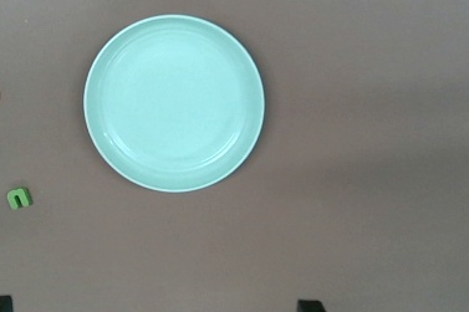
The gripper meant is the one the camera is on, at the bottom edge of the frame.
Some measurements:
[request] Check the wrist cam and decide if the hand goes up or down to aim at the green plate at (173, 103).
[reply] Shift up, then it points at the green plate.
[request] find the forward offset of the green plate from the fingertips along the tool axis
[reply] The green plate is 39.2 centimetres ahead.
